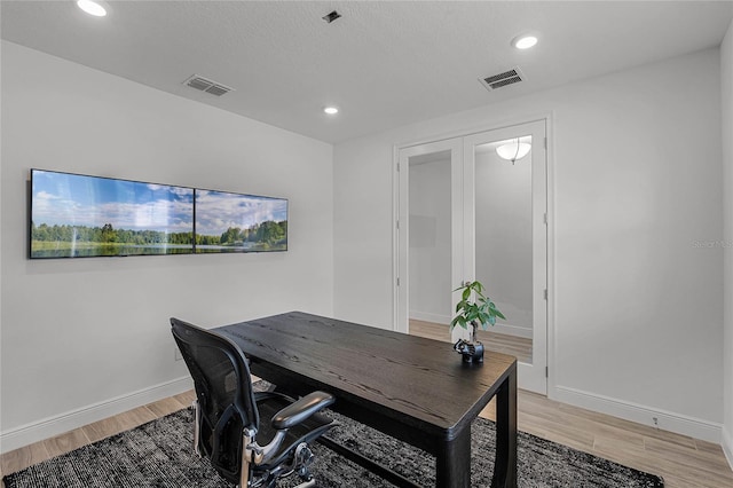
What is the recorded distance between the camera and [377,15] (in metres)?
2.05

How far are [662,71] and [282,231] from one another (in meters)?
3.69

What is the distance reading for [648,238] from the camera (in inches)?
103

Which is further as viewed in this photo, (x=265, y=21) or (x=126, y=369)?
(x=126, y=369)

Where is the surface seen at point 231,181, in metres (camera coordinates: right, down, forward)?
(-1.39, -0.64, 3.58)

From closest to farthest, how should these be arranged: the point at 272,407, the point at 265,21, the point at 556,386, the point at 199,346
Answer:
the point at 199,346, the point at 272,407, the point at 265,21, the point at 556,386

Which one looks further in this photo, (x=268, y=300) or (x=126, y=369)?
(x=268, y=300)

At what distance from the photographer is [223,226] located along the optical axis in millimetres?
3455

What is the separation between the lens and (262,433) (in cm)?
155

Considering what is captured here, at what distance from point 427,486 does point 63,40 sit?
140 inches

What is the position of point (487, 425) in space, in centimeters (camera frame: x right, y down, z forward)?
(90, 135, 257)

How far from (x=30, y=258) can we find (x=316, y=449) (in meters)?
2.31

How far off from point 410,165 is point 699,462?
3.32 m

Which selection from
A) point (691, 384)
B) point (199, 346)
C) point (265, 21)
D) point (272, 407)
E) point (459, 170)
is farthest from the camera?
point (459, 170)

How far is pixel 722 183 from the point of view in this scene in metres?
2.36

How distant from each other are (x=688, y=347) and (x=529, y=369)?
44.8 inches

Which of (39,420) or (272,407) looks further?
(39,420)

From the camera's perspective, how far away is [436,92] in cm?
311

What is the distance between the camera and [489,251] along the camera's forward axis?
343 cm

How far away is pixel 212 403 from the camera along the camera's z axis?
4.72ft

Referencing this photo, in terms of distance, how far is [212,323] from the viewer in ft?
11.1

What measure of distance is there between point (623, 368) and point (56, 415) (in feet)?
13.8

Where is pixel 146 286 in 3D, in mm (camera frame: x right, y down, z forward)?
(-1864, 363, 2934)
